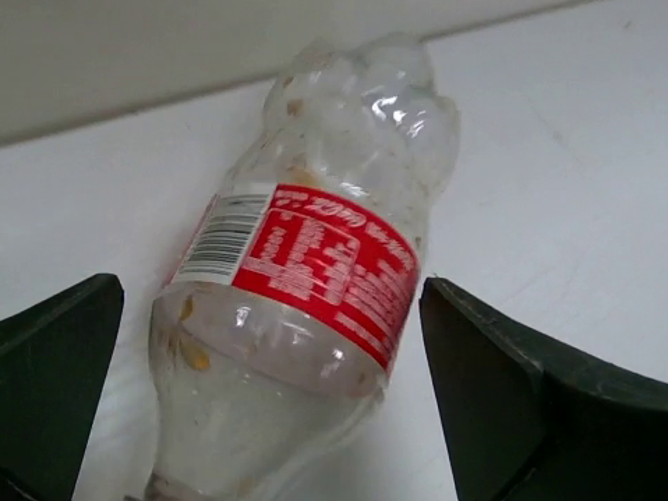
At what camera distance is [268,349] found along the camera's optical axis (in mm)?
111

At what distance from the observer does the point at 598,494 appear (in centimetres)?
6.9

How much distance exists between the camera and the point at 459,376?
0.392 feet

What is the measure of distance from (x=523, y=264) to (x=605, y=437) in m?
0.164

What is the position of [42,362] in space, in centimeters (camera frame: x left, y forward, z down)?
(5.6, 10.1, 2.1)

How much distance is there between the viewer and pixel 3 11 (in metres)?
0.140

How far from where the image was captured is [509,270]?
0.218 metres

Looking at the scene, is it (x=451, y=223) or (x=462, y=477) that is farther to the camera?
(x=451, y=223)

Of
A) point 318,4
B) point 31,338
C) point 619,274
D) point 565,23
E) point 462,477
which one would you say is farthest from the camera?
point 565,23

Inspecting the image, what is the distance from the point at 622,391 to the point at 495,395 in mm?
25

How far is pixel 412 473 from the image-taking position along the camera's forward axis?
172 mm

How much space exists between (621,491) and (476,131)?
0.618 feet

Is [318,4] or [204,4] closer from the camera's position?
[204,4]

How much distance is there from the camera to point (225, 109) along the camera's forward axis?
0.702 ft

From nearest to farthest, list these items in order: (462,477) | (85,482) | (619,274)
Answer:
(462,477) < (85,482) < (619,274)

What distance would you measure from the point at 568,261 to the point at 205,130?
0.519 feet

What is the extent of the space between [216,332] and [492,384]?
54 millimetres

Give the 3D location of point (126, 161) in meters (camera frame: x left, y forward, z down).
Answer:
(0.075, 0.191, -0.032)

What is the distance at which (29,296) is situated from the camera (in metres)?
0.161

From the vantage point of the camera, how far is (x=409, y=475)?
0.561ft

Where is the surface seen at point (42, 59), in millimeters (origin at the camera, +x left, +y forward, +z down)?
(91, 161, -60)

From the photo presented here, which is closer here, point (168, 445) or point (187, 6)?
point (168, 445)

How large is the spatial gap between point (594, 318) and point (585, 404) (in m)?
0.179
